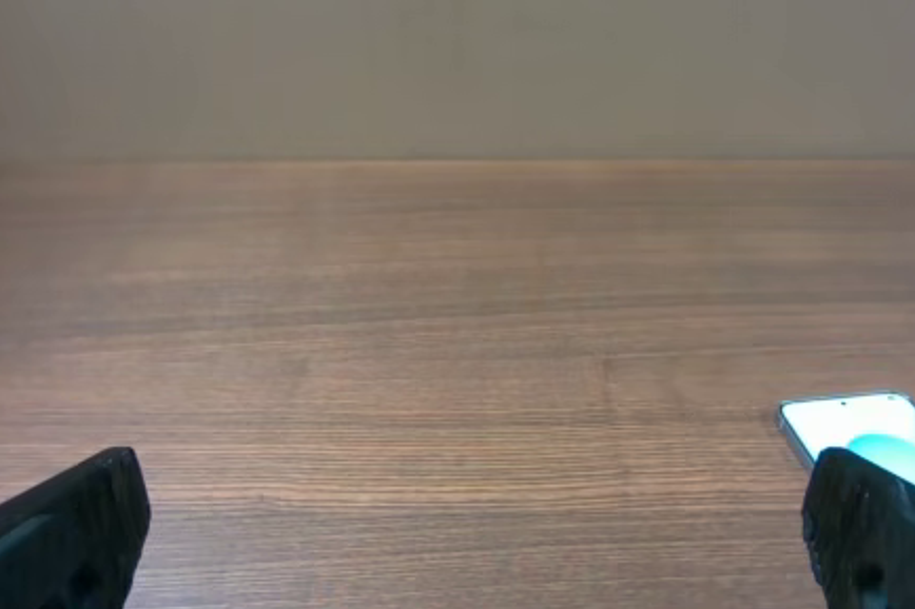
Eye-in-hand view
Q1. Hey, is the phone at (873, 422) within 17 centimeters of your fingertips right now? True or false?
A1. False.

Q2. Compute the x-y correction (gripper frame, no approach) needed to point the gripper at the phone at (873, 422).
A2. Right 19.2 centimeters and down 15.4 centimeters.

